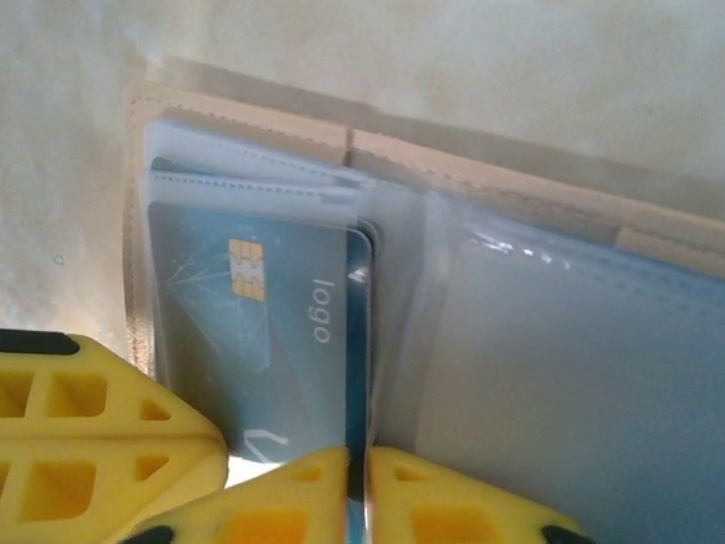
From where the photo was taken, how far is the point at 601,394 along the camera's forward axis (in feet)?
0.23

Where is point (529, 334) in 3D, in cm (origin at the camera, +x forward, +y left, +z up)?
(7.4, -2.4, -0.9)

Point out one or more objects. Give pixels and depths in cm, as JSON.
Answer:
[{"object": "darker card", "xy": [359, 242], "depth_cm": 8.5}]

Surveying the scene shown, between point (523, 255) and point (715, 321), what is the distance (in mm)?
24

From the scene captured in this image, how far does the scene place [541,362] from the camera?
2.89 inches

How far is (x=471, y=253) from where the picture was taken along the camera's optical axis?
77 millimetres

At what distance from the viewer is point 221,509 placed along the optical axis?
67 millimetres

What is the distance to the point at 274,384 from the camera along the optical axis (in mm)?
101

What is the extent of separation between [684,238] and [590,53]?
2.7 cm

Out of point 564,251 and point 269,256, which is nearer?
point 564,251

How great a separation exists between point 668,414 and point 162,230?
97 mm

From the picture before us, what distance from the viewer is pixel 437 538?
0.235 ft

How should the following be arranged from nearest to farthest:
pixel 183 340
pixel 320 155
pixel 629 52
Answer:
1. pixel 629 52
2. pixel 320 155
3. pixel 183 340

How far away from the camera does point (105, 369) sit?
10.3cm

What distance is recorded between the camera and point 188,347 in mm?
113

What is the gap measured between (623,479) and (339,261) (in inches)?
2.09

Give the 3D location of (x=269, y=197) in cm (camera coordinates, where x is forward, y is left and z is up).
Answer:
(9.3, 1.7, 1.3)
